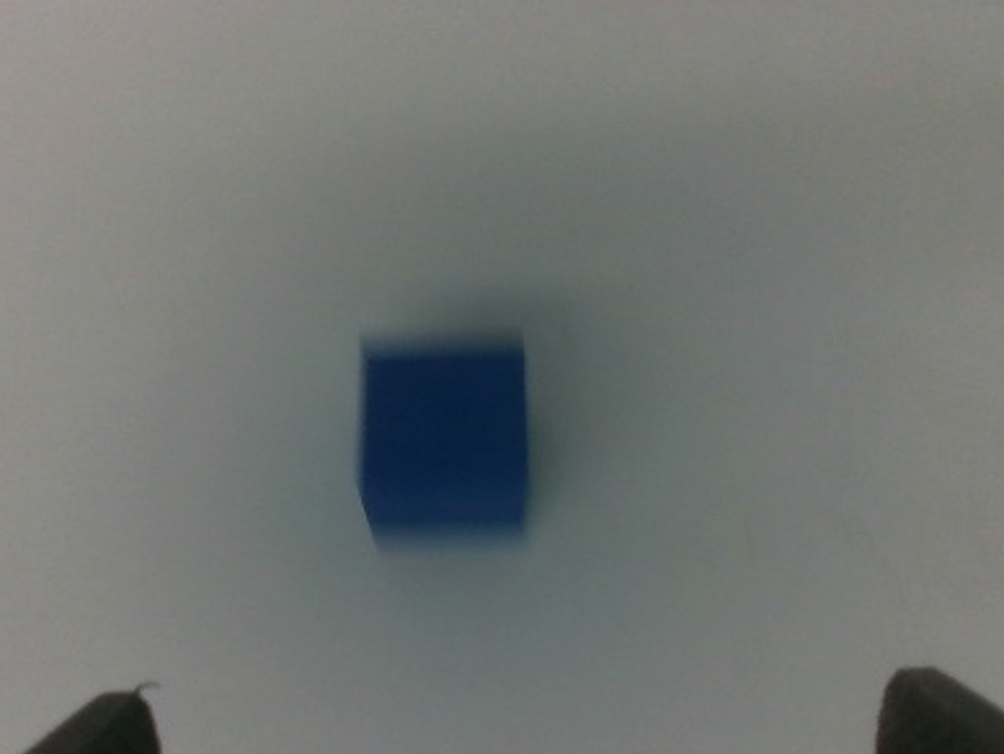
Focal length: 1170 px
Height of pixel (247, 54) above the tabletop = 0.0 cm
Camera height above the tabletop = 35.8 cm
